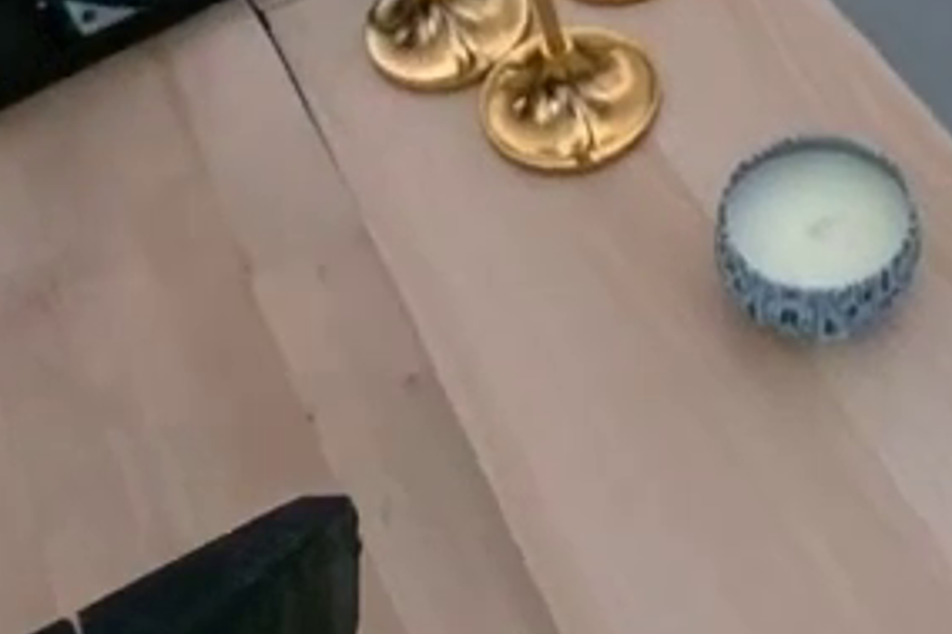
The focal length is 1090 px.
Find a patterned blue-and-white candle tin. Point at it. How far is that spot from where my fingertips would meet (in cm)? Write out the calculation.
Where the fingertips would meet: pixel (717, 525), depth ≈ 10.9 cm
Patterned blue-and-white candle tin: pixel (819, 216), depth ≈ 33.1 cm
Forward = object depth - fingertip depth = 33.1 - 10.9 = 22.2 cm
Right of the fingertips ≈ 5.3 cm
Down from the fingertips ≈ -5.6 cm
Straight-line distance = sqrt(forward^2 + right^2 + down^2) = sqrt(22.2^2 + 5.3^2 + (-5.6)^2) = 23.5 cm
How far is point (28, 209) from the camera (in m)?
0.621
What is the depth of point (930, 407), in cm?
32.6
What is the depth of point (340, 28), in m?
0.441
